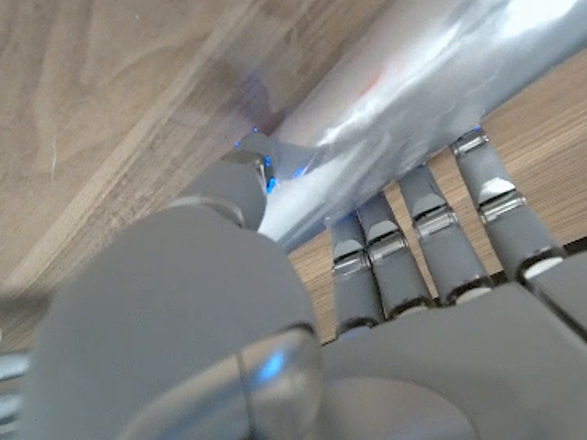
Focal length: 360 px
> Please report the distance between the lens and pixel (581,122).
13.9 cm.
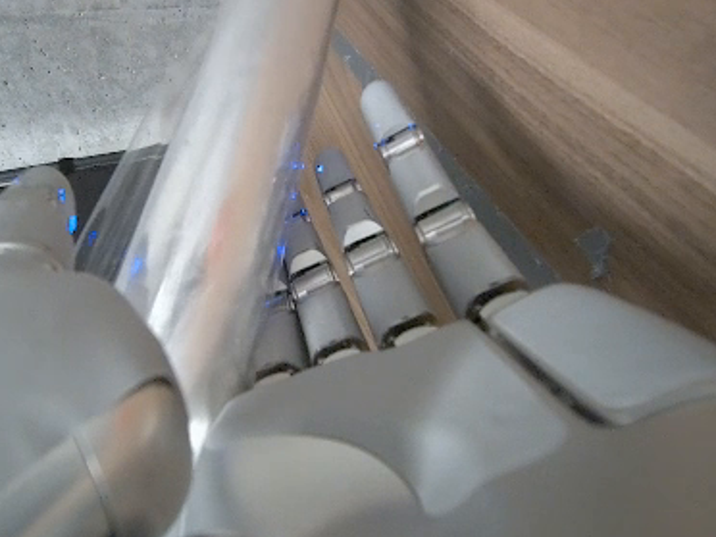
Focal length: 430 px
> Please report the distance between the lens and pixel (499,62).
23.3 cm.
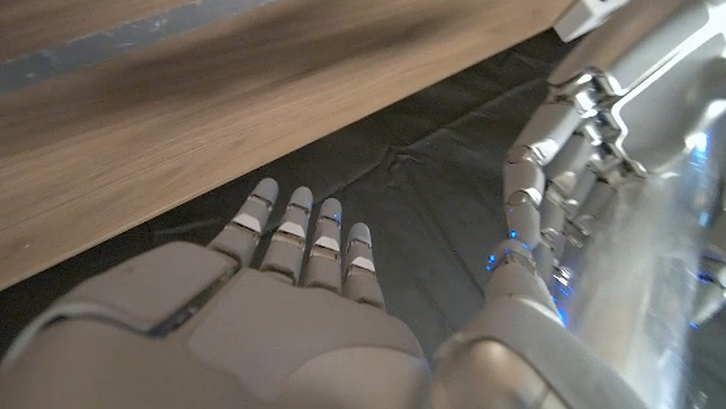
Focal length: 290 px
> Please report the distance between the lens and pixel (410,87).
47.5 cm.
